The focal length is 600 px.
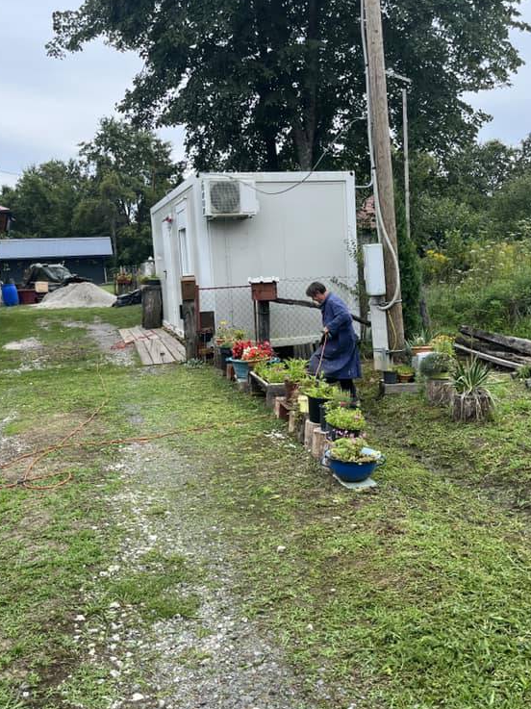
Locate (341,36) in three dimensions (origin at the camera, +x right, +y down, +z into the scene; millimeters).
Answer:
(2043, -8507, 15599)

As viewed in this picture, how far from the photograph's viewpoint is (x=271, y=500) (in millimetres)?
4325

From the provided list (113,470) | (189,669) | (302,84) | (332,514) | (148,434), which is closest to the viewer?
(189,669)

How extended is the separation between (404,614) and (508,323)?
293 inches

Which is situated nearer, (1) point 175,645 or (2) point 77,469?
(1) point 175,645

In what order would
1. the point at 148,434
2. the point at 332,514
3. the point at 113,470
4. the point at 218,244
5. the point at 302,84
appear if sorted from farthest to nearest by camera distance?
the point at 302,84, the point at 218,244, the point at 148,434, the point at 113,470, the point at 332,514

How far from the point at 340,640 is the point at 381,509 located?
1394 millimetres

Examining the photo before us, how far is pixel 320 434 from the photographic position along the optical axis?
509cm

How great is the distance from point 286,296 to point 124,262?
113ft

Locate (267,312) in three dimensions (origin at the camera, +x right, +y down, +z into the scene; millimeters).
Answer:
(40, -648, 9110)

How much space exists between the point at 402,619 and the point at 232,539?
130 cm

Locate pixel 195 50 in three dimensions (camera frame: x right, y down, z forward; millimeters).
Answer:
(-1765, -7704, 14939)

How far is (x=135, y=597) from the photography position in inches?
124

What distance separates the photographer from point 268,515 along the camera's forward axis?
161 inches

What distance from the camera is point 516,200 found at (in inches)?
785

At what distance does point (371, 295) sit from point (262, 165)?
11390 millimetres

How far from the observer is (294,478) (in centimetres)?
474

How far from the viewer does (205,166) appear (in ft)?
57.7

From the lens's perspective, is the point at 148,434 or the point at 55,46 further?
the point at 55,46

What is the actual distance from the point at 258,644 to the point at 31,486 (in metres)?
2.81

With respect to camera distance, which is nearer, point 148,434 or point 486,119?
point 148,434

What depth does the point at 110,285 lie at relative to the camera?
1557 inches

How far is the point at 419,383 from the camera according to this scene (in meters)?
6.75
